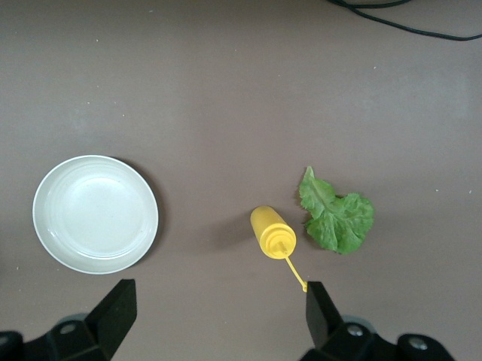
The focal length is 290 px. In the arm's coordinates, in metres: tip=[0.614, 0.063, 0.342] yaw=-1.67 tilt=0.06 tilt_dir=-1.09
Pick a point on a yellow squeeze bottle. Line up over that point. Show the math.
Yellow squeeze bottle: pixel (275, 236)
Spot straight below the gripper: (224, 200)
Gap right in the picture ≈ 0.064 m
Gap up in the picture ≈ -0.027 m
Picture right, in the arm's axes = (cos(yaw), sin(yaw)) = (cos(-1.67), sin(-1.67)) = (-0.099, -0.995)
Picture up, in the arm's axes = (-sin(yaw), cos(yaw)) = (0.995, -0.099)
Move = gap right * picture right + gap up * picture up = 0.064 * (-0.099, -0.995) + (-0.027) * (0.995, -0.099) = (-0.033, -0.061) m
Target = tip + move = (0.614, 0.063) + (-0.033, -0.061) = (0.581, 0.002) m
Length of the move = sqrt((-0.033)^2 + (-0.061)^2) = 0.069 m
Already lined up (within 0.02 m)? 0.069 >= 0.02, so no
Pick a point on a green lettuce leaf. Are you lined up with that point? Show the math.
Green lettuce leaf: pixel (339, 226)
Spot straight below the gripper: (224, 200)
Gap right in the picture ≈ 0.201 m
Gap up in the picture ≈ -0.048 m
Picture right, in the arm's axes = (cos(yaw), sin(yaw)) = (cos(-1.67), sin(-1.67)) = (-0.099, -0.995)
Picture up, in the arm's axes = (-sin(yaw), cos(yaw)) = (0.995, -0.099)
Move = gap right * picture right + gap up * picture up = 0.201 * (-0.099, -0.995) + (-0.048) * (0.995, -0.099) = (-0.068, -0.195) m
Target = tip + move = (0.614, 0.063) + (-0.068, -0.195) = (0.546, -0.132) m
Length of the move = sqrt((-0.068)^2 + (-0.195)^2) = 0.207 m
Lined up (within 0.02 m)? 0.207 >= 0.02, so no
